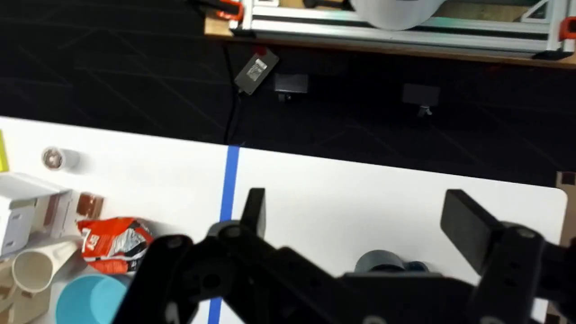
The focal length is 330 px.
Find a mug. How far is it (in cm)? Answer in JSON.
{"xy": [38, 263], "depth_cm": 58.7}
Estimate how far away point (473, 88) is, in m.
1.282
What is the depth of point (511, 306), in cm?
7.4
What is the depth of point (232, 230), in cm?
11.5
